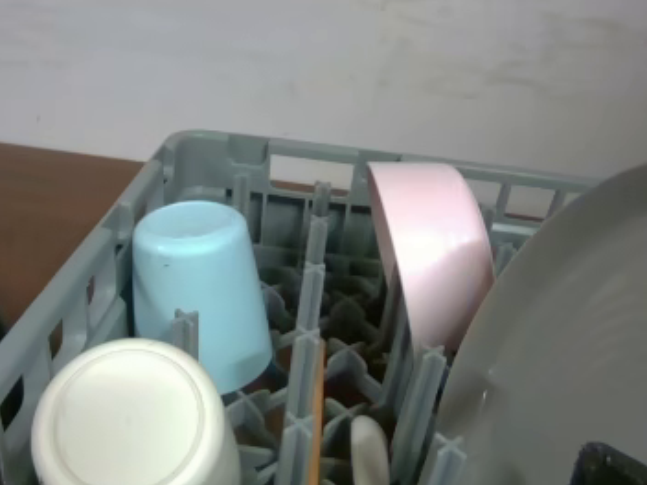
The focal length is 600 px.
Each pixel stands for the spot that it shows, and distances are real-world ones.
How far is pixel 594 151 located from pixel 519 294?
15.09 inches

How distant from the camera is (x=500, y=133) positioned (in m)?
0.594

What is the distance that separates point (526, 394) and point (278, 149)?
248 millimetres

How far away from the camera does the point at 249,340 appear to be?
1.009ft

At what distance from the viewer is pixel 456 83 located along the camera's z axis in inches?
22.60

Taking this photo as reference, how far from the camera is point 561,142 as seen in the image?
595 mm

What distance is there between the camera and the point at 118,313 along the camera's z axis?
0.965 feet

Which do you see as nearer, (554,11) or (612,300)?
(612,300)

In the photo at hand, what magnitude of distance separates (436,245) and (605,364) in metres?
0.091

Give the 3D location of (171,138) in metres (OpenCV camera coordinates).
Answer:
(-0.107, -0.073, 0.414)

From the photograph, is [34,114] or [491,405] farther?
[34,114]

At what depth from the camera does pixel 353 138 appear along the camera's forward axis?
1.987ft

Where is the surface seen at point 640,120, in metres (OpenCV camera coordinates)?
(0.297, -0.115, 0.581)

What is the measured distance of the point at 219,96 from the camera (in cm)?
59.2

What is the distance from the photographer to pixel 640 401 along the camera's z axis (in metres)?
0.208

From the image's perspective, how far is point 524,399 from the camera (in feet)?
0.852

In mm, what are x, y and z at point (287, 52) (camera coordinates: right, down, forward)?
(-35, -181, 569)

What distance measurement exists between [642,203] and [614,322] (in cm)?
4.6

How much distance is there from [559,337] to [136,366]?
17.1 cm

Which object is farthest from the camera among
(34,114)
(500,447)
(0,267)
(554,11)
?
(34,114)

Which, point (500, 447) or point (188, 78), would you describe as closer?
point (500, 447)

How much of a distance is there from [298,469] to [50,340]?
0.414 ft

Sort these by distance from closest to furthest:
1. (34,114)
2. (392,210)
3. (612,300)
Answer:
(612,300) < (392,210) < (34,114)
